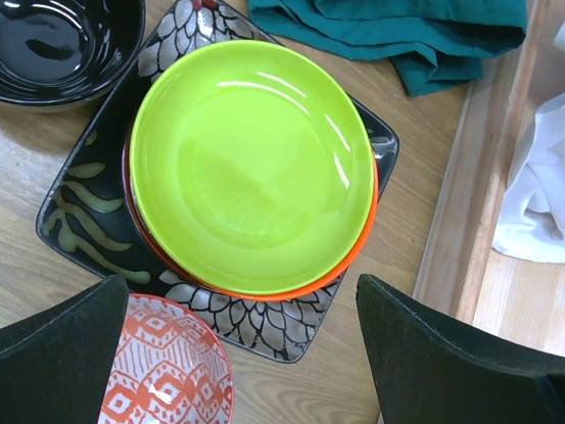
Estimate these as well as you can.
<question>To head to the red-patterned bowl near (x=163, y=423), should the black square floral plate near (x=84, y=219) move down or up in the image?</question>
<answer>Down</answer>
<question>Which lateral direction in the image, right or left, should the black square floral plate near (x=84, y=219) be shifted to align with the gripper?</question>
<answer>Right</answer>
<question>State whether the gripper appears to the left or right of the red-patterned bowl near (x=163, y=423) in the photo.</question>
<answer>Right</answer>
<question>Determine whether a 0.04 m forward translation of the gripper moves the fingertips beyond the point level with the black square floral plate near (x=84, y=219).</question>
<answer>No</answer>
